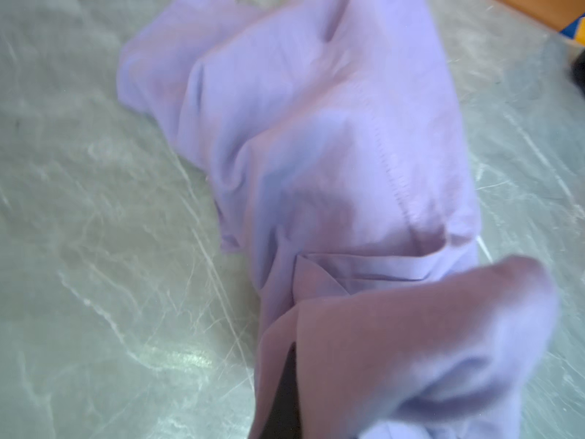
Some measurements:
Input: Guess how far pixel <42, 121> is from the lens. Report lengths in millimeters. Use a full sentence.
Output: Pixel <42, 121> lies at roughly 173 mm from the camera.
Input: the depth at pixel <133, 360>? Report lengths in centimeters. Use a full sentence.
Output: Pixel <133, 360> sits 15.9 cm from the camera.
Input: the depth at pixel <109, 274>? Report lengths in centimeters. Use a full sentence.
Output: Pixel <109, 274> sits 16.5 cm from the camera.
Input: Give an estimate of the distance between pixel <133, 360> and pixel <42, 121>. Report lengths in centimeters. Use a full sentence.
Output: Pixel <133, 360> and pixel <42, 121> are 15.7 cm apart.
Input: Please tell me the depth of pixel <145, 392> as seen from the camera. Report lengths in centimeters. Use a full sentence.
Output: Pixel <145, 392> has a depth from the camera of 15.7 cm.
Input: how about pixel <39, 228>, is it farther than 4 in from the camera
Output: yes
